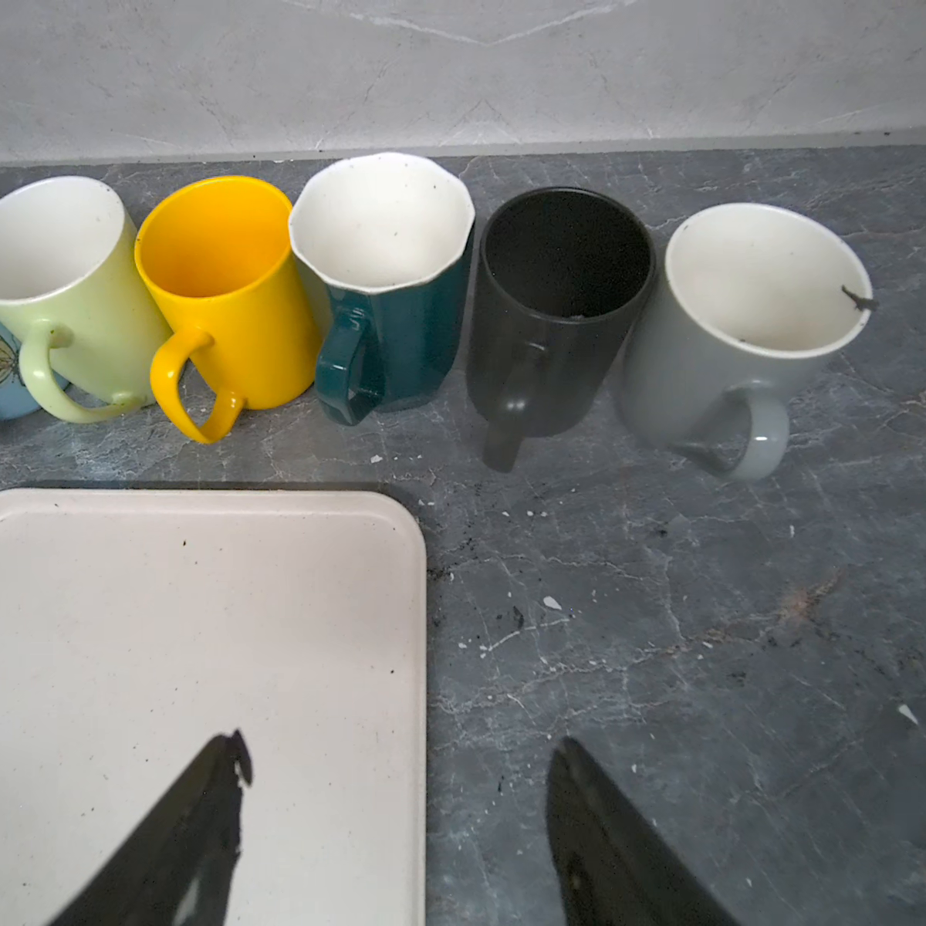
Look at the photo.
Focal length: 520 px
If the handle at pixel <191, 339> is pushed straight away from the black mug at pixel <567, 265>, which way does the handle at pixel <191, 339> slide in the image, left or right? Left
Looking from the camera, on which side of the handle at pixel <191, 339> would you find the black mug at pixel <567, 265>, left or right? Right
